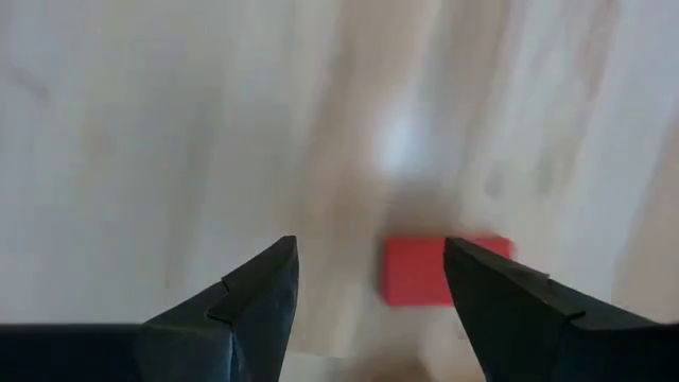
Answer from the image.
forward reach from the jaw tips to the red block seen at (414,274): 46 mm.
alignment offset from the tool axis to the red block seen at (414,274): Right: 23 mm / down: 39 mm.
